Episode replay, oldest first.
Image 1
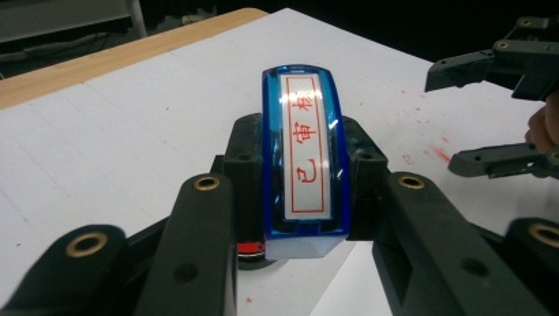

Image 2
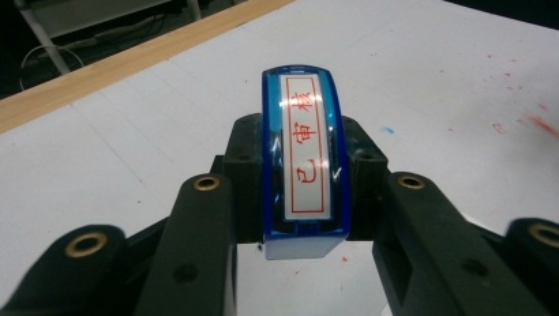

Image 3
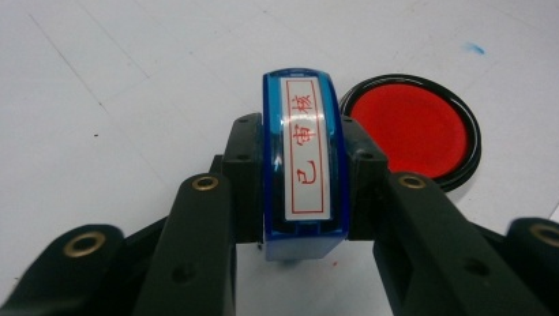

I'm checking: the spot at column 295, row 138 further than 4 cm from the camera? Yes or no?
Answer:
Yes.
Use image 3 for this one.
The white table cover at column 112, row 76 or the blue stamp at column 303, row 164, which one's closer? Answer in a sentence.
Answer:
Between the blue stamp at column 303, row 164 and the white table cover at column 112, row 76, the lens is nearest to the blue stamp.
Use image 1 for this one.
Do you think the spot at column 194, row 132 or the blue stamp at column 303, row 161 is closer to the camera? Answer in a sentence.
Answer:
Of the spot at column 194, row 132 and the blue stamp at column 303, row 161, nearest the camera position is the blue stamp at column 303, row 161.
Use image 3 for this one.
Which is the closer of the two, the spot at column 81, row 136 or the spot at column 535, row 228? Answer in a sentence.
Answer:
Comparing the spot at column 81, row 136 with the spot at column 535, row 228, the nearer to the camera is the spot at column 535, row 228.
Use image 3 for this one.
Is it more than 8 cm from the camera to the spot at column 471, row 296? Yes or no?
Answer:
No.
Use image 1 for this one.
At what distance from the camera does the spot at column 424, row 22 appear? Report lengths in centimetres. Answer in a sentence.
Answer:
The distance from the camera to the spot at column 424, row 22 is 57.3 cm.
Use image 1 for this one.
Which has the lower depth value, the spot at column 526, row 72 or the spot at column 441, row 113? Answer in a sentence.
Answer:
Of the spot at column 526, row 72 and the spot at column 441, row 113, the one in front from the camera's view is the spot at column 526, row 72.
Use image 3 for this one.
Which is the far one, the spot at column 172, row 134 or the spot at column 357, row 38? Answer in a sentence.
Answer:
Between the spot at column 172, row 134 and the spot at column 357, row 38, the object deeper in the scene is the spot at column 357, row 38.
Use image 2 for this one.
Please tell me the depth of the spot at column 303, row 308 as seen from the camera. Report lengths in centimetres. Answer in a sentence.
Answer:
The spot at column 303, row 308 appears at a camera distance of 18.1 cm.
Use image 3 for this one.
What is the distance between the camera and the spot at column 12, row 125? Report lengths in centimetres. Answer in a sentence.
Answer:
The distance between the camera and the spot at column 12, row 125 comes out to 15.4 cm.
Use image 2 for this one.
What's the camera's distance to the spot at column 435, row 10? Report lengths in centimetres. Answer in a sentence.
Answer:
Looking through the camera, the spot at column 435, row 10 is about 45.2 cm away.
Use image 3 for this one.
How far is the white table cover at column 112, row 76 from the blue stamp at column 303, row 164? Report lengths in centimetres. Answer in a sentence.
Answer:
The distance from the white table cover at column 112, row 76 to the blue stamp at column 303, row 164 is 14.4 cm.
